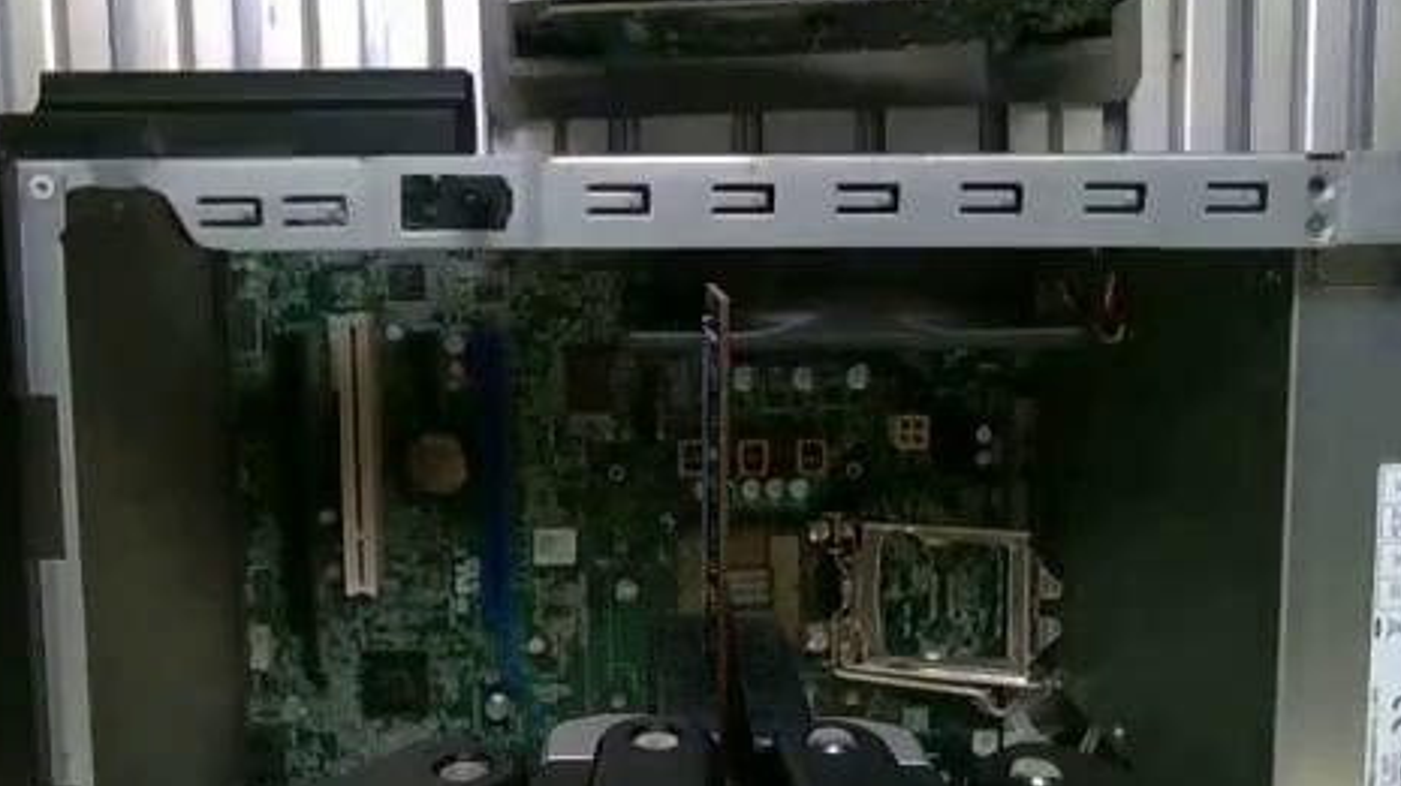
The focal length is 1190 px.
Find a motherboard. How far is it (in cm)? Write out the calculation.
Position in the image: (471, 471)
Edge pixels: (241, 533), (1027, 504)
Apparent size = sqrt((1027 - 241)**2 + (533 - 504)**2) = 787 px
Physical size ~ 25.0 cm
Distance = focal length * physical size / apparent size = 1190 * 25.0 / 787 = 37.8 cm
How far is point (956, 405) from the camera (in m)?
0.375
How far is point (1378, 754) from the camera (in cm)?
23.7
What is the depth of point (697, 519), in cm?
37.8
